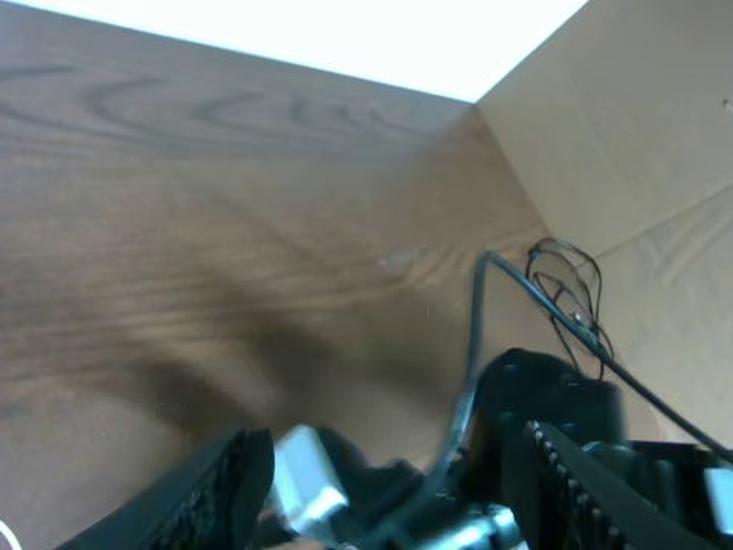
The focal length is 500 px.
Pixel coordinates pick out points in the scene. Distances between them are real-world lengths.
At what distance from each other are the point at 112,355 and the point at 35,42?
285 millimetres

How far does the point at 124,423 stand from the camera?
0.341m

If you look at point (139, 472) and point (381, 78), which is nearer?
point (139, 472)

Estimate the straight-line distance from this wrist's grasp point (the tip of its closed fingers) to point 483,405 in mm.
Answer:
140

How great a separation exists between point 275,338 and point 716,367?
0.816 meters

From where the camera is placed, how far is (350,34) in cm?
67.1

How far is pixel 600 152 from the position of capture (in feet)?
2.993

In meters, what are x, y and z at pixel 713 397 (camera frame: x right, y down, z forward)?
(0.626, 0.222, 0.856)

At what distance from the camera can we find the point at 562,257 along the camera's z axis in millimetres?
983

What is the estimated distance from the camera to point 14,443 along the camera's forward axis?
0.299 meters

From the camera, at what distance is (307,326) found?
0.481 m

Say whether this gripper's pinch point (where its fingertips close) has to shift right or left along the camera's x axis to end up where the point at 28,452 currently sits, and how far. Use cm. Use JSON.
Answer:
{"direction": "left", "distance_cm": 20.4}

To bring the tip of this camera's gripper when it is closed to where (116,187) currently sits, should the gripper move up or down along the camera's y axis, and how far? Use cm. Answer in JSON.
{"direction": "up", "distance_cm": 10.6}

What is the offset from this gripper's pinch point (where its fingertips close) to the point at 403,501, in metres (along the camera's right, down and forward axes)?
(0.016, 0.084, 0.161)

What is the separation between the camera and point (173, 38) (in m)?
0.542

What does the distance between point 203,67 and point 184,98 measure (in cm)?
6.3

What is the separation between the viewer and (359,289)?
1.812ft

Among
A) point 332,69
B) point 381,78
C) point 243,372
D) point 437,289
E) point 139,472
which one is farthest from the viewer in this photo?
point 381,78

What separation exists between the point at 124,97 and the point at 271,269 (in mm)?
207

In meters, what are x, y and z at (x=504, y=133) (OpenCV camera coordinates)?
(0.291, -0.296, 1.029)

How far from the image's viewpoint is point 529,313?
783 mm

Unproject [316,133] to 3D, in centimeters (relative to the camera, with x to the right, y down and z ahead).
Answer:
(-6.2, -17.9, 63.4)

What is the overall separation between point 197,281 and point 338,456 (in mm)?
256

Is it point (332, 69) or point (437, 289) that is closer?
point (437, 289)

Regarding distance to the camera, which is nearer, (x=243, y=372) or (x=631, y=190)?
(x=243, y=372)

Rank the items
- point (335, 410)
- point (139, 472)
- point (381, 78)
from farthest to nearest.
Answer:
point (381, 78) → point (335, 410) → point (139, 472)

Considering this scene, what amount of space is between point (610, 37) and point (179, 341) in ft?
2.917
